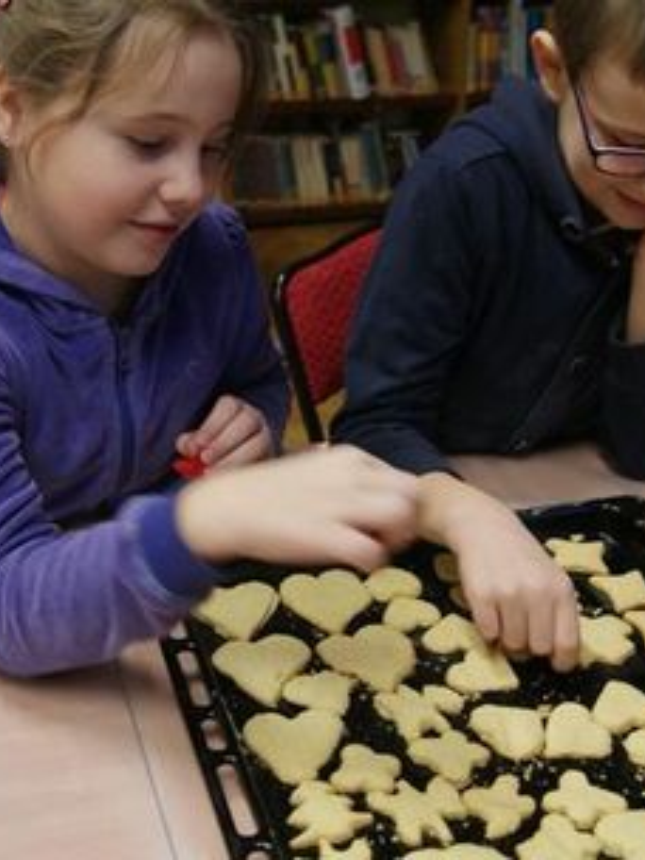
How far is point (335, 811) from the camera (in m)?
0.771
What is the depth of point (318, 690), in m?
0.888
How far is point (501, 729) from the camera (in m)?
0.864
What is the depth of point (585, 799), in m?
0.804
